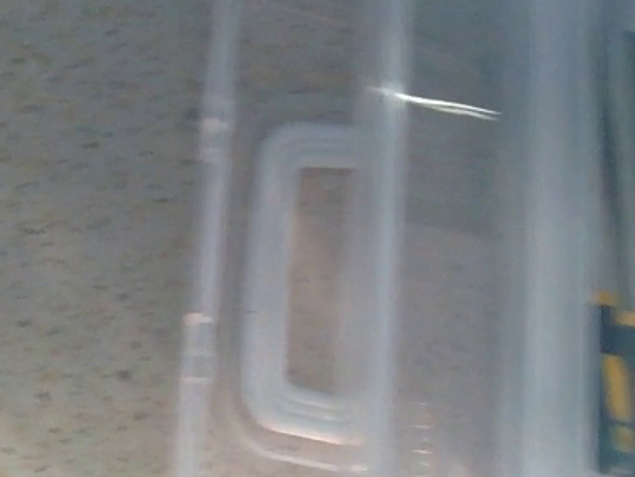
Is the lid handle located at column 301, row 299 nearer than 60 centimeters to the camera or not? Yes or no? Yes
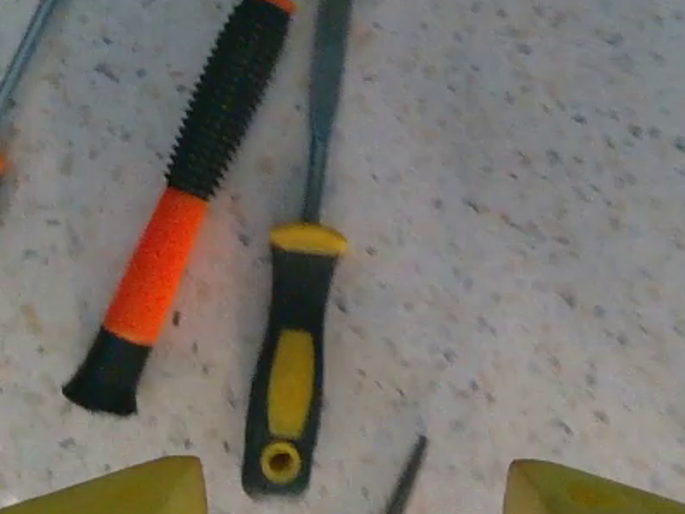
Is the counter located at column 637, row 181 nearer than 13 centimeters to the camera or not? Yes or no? No
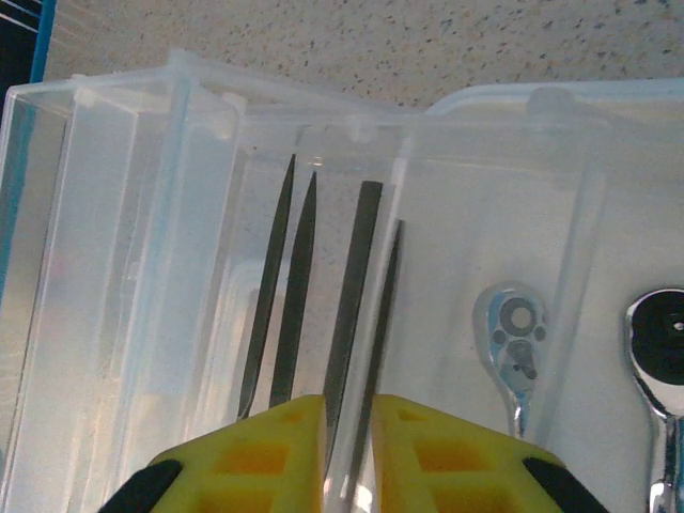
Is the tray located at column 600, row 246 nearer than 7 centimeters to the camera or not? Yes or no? No
